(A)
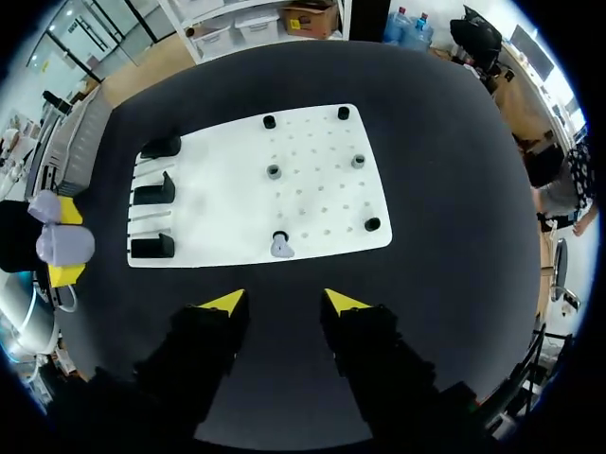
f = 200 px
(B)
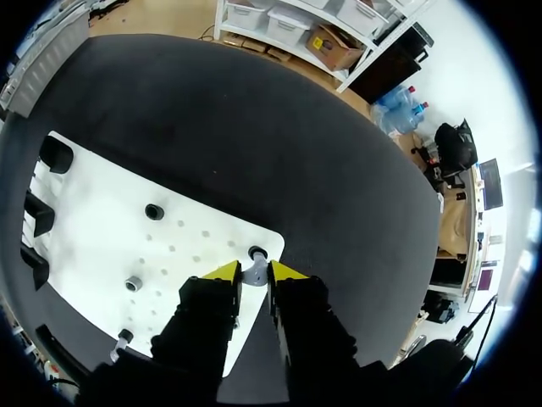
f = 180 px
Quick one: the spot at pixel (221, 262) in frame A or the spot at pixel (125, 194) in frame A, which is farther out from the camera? spot at pixel (125, 194) in frame A
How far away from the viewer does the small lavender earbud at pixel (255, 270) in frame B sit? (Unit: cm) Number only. 9.6
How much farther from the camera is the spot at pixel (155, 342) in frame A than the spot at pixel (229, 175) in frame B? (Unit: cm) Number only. 3.1
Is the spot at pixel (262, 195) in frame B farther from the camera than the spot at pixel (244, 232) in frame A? no
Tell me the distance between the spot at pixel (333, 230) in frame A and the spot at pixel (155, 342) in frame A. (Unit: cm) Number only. 24.8
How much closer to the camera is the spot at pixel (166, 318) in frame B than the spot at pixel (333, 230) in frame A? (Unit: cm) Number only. 6.8
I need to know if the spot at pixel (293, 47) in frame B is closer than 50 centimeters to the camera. no
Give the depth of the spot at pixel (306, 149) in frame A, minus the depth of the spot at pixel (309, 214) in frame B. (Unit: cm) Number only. 3.7
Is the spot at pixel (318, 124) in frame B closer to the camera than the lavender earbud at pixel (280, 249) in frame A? no
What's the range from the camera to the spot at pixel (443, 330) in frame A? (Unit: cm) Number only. 14.3
